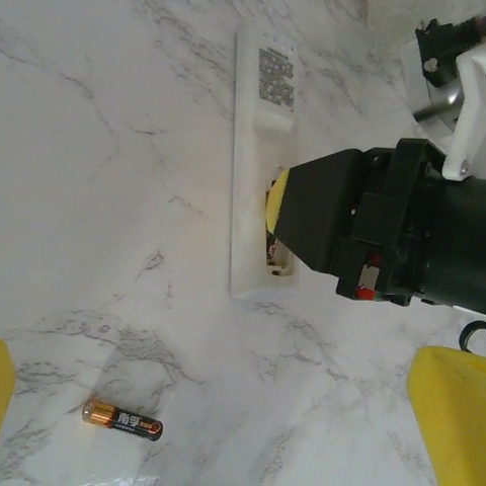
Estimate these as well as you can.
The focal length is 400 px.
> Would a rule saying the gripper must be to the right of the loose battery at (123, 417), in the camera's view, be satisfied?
yes
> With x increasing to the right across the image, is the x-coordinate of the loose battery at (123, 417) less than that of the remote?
yes
